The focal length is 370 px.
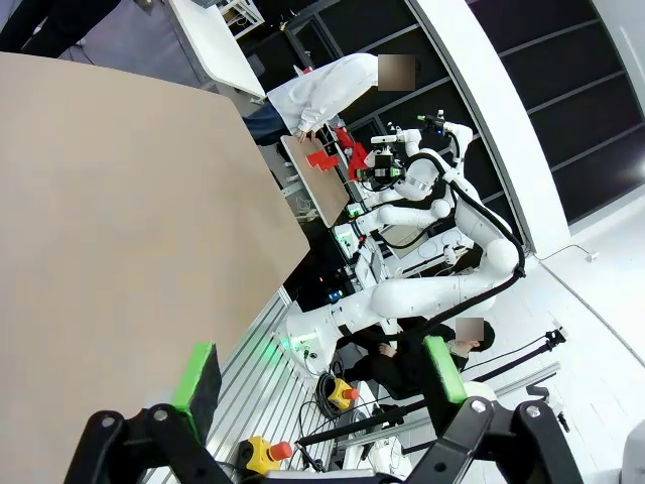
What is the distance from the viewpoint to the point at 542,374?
833mm

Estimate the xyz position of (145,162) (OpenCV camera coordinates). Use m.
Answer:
(-0.316, -0.153, 0.594)

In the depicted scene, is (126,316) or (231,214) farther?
(231,214)

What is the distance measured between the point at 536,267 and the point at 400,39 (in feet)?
9.46

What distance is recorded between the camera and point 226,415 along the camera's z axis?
692 mm

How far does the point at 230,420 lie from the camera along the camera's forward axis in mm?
696

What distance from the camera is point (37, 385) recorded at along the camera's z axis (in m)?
0.27

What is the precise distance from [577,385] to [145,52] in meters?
3.68

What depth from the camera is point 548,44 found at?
304.5 centimetres

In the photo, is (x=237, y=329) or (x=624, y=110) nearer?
(x=237, y=329)

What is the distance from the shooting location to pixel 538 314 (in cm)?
297.6

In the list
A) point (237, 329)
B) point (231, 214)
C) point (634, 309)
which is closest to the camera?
point (237, 329)

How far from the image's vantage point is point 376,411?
130.1 cm

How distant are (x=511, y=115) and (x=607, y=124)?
138.3 cm

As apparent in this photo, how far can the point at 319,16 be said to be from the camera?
11.187 feet

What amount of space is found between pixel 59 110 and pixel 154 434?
21.79 inches

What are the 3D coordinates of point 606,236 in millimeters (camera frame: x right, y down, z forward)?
(3159, -129, 3199)

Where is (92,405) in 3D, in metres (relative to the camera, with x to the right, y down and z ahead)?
(-0.249, 0.171, 0.316)

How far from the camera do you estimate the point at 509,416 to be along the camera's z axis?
9.5 cm

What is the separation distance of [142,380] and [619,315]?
129.86 inches

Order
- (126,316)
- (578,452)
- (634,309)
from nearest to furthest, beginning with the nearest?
(126,316) < (578,452) < (634,309)

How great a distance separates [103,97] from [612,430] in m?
2.80
